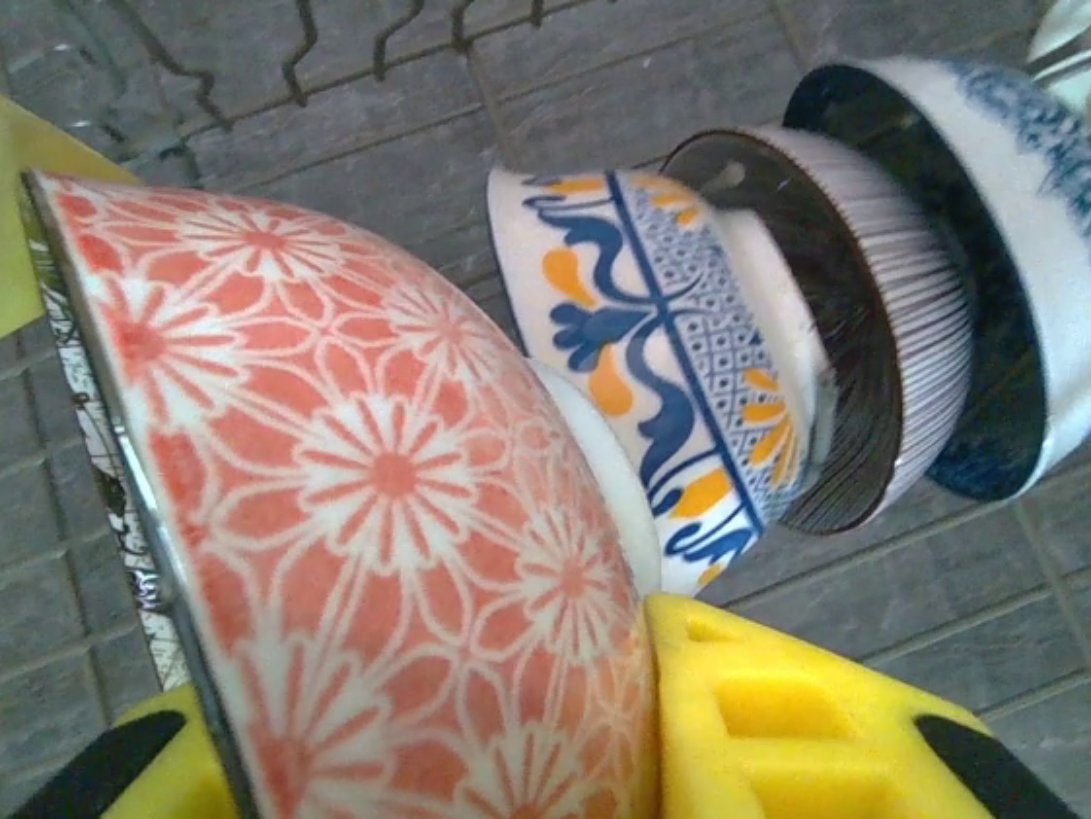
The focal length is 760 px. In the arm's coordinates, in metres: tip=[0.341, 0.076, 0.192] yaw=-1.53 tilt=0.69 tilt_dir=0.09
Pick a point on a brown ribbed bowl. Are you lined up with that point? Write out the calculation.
Brown ribbed bowl: at (876, 269)
Going straight down, the gripper lands at: (547, 631)
Offset right in the image: about 0.066 m
Offset up in the image: about 0.064 m
Image right, in the arm's axes = (cos(yaw), sin(yaw)) = (cos(-1.53), sin(-1.53)) = (0.041, -0.999)
Image up, in the arm's axes = (-sin(yaw), cos(yaw)) = (0.999, 0.041)
Move = offset right * image right + offset up * image up = 0.066 * (0.041, -0.999) + 0.064 * (0.999, 0.041) = (0.067, -0.063) m
Goal = tip + move = (0.341, 0.076) + (0.067, -0.063) = (0.408, 0.013) m
Distance to move = sqrt(0.067^2 + (-0.063)^2) = 0.092 m
Lined up (within 0.02 m)? 0.092 >= 0.02, so no
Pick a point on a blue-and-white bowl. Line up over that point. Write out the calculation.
Blue-and-white bowl: at (1045, 214)
Going straight down, the gripper lands at: (547, 631)
Offset right in the image: about 0.094 m
Offset up in the image: about 0.070 m
Image right, in the arm's axes = (cos(yaw), sin(yaw)) = (cos(-1.53), sin(-1.53)) = (0.041, -0.999)
Image up, in the arm's axes = (-sin(yaw), cos(yaw)) = (0.999, 0.041)
Move = offset right * image right + offset up * image up = 0.094 * (0.041, -0.999) + 0.070 * (0.999, 0.041) = (0.074, -0.091) m
Goal = tip + move = (0.341, 0.076) + (0.074, -0.091) = (0.415, -0.015) m
Distance to move = sqrt(0.074^2 + (-0.091)^2) = 0.117 m
Lined up before moving (within 0.02 m)? 0.117 >= 0.02, so no
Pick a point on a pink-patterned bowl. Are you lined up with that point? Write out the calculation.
Pink-patterned bowl: at (384, 532)
Going straight down, the gripper lands at: (547, 631)
Offset right in the image: about -0.011 m
Offset up in the image: about 0.012 m
Image right, in the arm's axes = (cos(yaw), sin(yaw)) = (cos(-1.53), sin(-1.53)) = (0.041, -0.999)
Image up, in the arm's axes = (-sin(yaw), cos(yaw)) = (0.999, 0.041)
Move = offset right * image right + offset up * image up = -0.011 * (0.041, -0.999) + 0.012 * (0.999, 0.041) = (0.012, 0.011) m
Goal = tip + move = (0.341, 0.076) + (0.012, 0.011) = (0.353, 0.087) m
Distance to move = sqrt(0.012^2 + 0.011^2) = 0.016 m
Lined up (within 0.02 m)? 0.016 < 0.02, so yes
